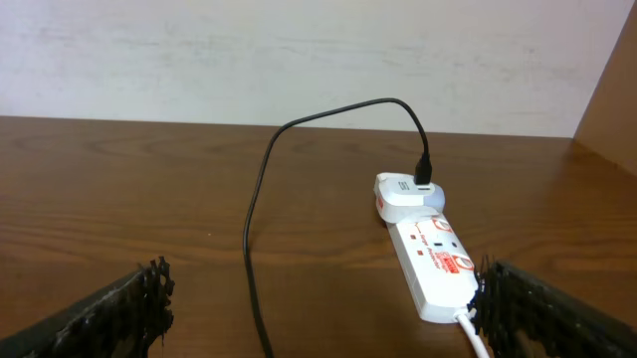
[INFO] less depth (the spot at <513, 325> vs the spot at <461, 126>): spot at <513, 325>
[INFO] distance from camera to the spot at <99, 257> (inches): 12.3
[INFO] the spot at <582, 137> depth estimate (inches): 24.2
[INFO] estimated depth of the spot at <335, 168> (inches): 18.9
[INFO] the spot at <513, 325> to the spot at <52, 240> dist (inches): 16.1
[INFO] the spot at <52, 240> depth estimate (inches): 13.0
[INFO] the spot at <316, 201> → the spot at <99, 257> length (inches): 9.4
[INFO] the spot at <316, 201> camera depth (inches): 16.1
